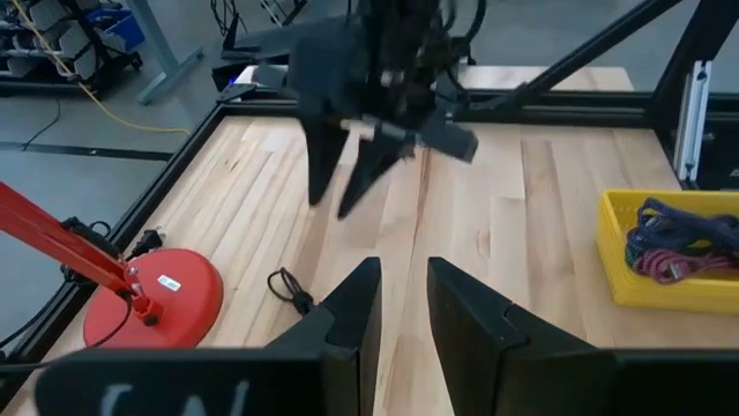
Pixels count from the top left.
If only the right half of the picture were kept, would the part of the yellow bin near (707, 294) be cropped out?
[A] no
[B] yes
[A] no
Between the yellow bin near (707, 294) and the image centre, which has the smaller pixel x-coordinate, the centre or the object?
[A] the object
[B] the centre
[B] the centre
